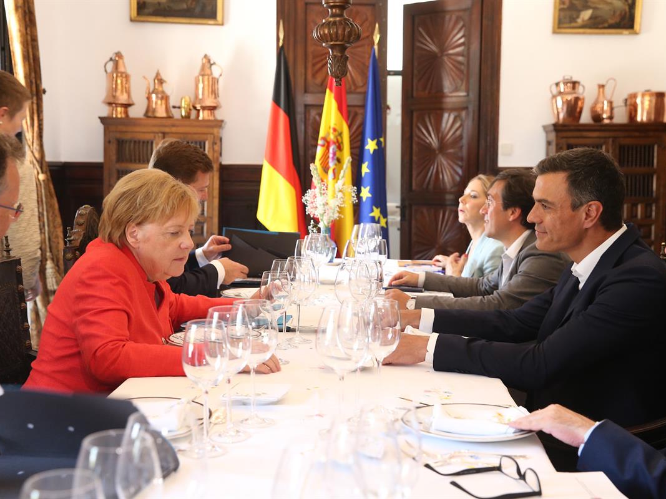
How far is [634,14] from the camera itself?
6.49 metres

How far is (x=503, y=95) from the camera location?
6691mm

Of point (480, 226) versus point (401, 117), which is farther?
point (401, 117)

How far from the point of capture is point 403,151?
22.9 feet

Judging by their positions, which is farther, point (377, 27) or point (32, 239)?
point (377, 27)

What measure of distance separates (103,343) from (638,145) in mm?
5620

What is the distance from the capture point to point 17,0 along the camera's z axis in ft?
17.5

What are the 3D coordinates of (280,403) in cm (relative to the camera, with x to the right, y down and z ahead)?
(-11, 32, 158)

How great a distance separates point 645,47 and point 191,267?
16.0 ft

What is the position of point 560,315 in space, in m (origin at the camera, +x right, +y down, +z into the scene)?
(0.72, 0.21, 2.38)

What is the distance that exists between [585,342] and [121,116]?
5241 mm

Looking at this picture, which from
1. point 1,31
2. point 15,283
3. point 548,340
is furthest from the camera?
point 1,31

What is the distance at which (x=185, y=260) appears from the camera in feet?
6.98

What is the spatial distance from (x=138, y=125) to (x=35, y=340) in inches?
80.7

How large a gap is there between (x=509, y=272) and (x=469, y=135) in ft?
12.3

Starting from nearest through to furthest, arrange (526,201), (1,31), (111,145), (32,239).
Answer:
(526,201)
(32,239)
(1,31)
(111,145)

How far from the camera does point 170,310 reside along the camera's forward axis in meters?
2.50

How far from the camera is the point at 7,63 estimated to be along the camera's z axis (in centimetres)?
550

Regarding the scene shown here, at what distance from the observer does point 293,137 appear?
661 cm

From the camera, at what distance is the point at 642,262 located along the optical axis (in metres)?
2.04

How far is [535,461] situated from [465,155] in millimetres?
5708

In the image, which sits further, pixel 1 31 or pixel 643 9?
pixel 643 9

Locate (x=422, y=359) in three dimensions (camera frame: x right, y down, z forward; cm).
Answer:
(23, 28, 193)
